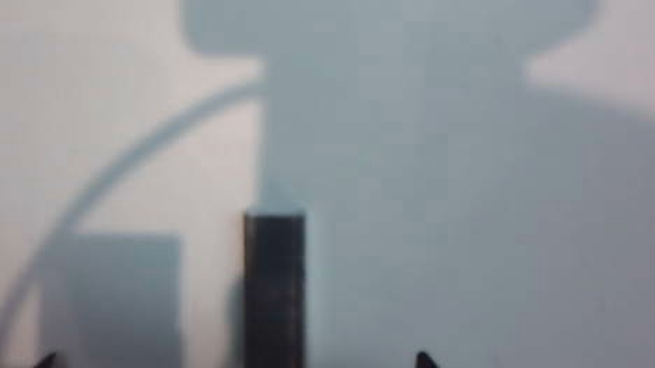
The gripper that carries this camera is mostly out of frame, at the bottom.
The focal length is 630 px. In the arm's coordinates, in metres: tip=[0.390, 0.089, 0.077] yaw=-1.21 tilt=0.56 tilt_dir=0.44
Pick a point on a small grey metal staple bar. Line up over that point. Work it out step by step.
Small grey metal staple bar: at (273, 294)
Where the gripper would land: (267, 300)
Error right in the image ≈ 0.001 m
Error up in the image ≈ 0.001 m
Image right, in the arm's axes = (cos(yaw), sin(yaw)) = (cos(-1.21), sin(-1.21)) = (0.353, -0.936)
Image up, in the arm's axes = (-sin(yaw), cos(yaw)) = (0.936, 0.353)
Move = error right × image right + error up × image up = 0.001 × (0.353, -0.936) + 0.001 × (0.936, 0.353) = (0.001, -0.001) m
New position = tip + move = (0.390, 0.089) + (0.001, -0.001) = (0.391, 0.088) m
Length of the move = √(0.001² + (-0.001)²) = 0.001 m
Already lined up (within 0.02 m)? 0.001 < 0.02, so yes
